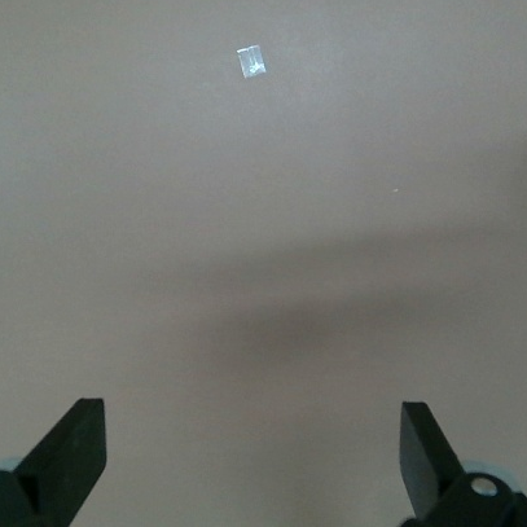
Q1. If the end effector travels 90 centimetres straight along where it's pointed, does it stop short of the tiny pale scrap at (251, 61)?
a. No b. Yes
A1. a.

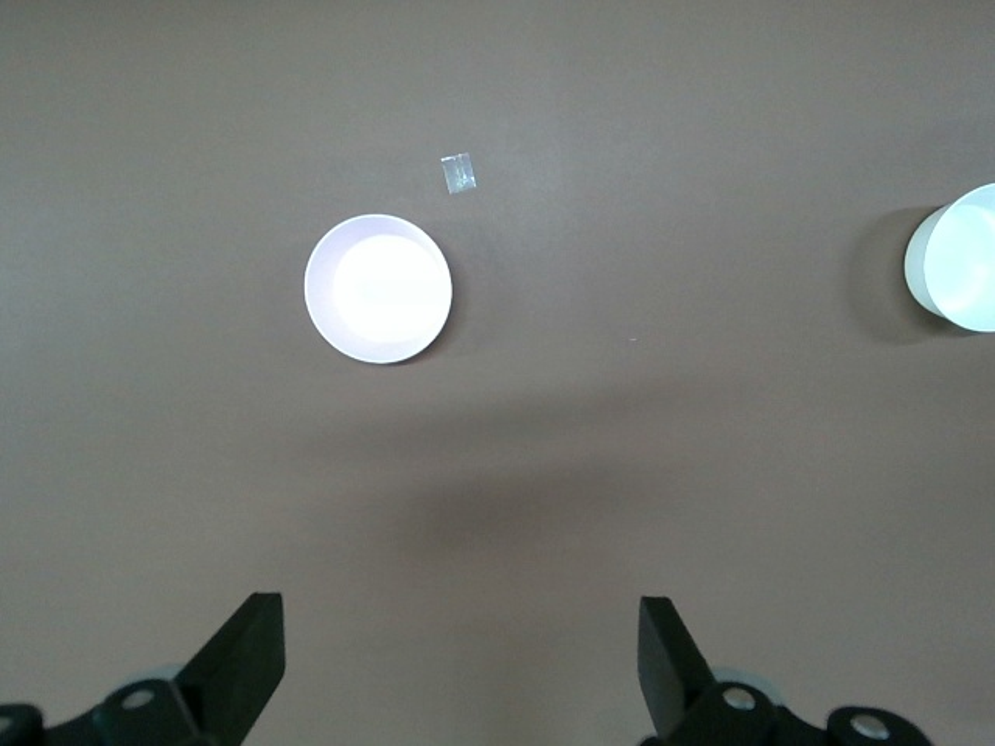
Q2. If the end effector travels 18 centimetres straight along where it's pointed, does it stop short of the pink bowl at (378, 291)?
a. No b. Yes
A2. b.

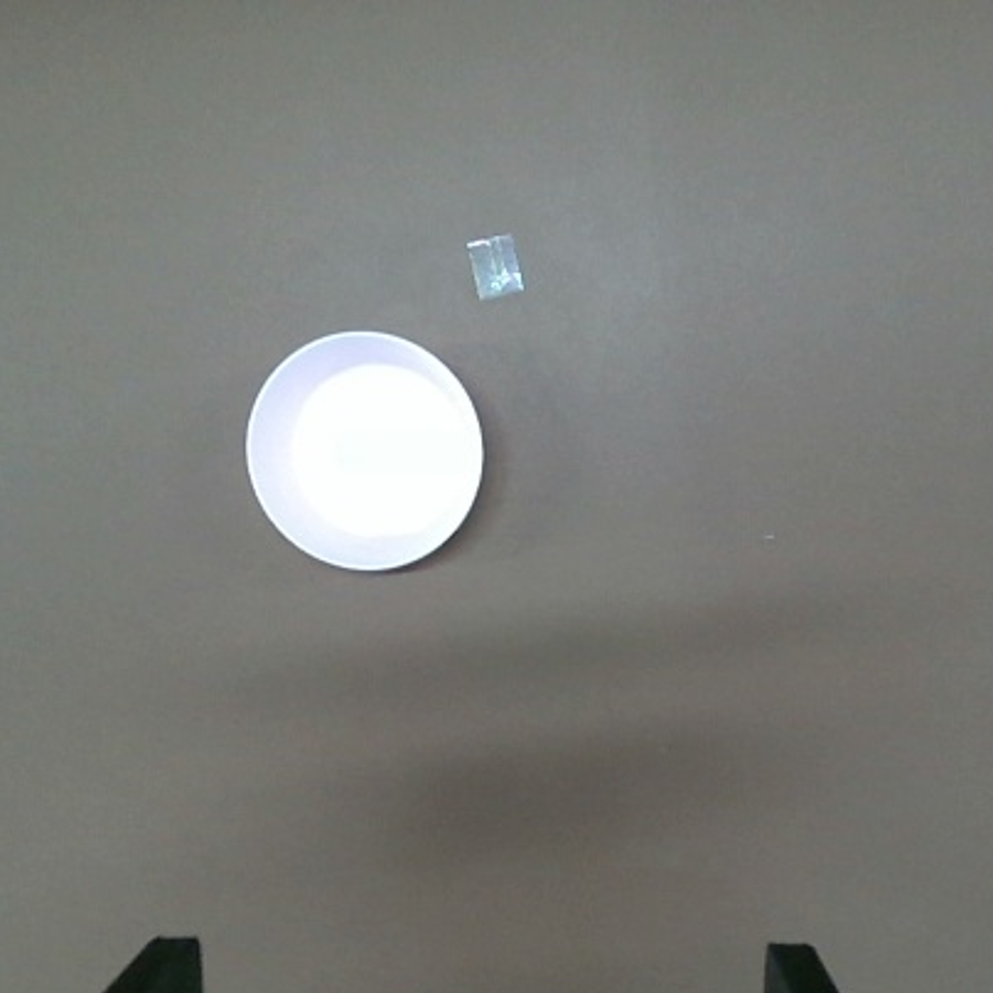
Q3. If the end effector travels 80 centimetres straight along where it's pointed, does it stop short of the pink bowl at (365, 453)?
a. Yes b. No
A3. b.

